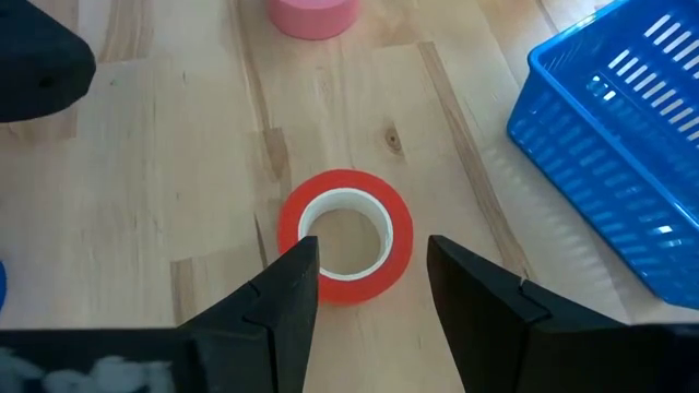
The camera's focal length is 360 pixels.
Need the farther of the blue plastic basket at pixel (623,153) and pixel (227,161) from the camera.
Pixel (227,161).

What's the depth to the red tape roll at pixel (344,231)? No need to be exact.
184 millimetres.

Which one is farther, camera-wise: pixel (608,212) or pixel (506,305)?
Pixel (608,212).

